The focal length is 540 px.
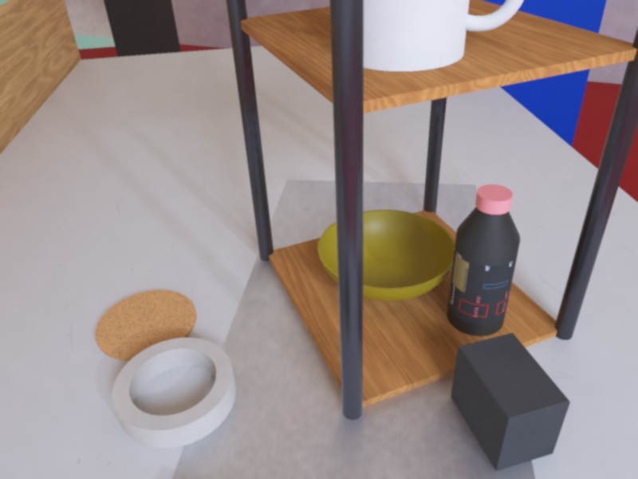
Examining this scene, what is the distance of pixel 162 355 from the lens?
50.9 centimetres

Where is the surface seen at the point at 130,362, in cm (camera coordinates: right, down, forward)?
(-17.4, 11.3, 49.9)

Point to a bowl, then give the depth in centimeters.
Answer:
[395, 254], 63.8 centimeters

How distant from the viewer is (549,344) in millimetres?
527

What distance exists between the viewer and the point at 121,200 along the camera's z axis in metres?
0.80

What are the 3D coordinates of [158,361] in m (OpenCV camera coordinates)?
(-0.151, 0.115, 0.509)

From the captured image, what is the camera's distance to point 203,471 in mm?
431

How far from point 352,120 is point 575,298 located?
12.35 inches

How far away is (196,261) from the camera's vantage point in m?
0.67

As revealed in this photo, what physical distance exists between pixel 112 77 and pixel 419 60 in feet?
3.67

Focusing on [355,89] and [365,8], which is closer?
[355,89]

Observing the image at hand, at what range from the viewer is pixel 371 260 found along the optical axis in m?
0.63

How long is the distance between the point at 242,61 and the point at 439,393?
1.185ft

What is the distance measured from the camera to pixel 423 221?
2.064ft

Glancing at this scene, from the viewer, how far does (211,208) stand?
768mm

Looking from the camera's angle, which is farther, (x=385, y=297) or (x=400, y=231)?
(x=400, y=231)

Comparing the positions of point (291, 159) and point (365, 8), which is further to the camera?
point (291, 159)

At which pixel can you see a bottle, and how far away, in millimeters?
(483,263), 480 millimeters

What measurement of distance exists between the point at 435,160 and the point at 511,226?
8.69 inches

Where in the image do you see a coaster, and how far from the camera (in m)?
(144, 322), 0.572 m
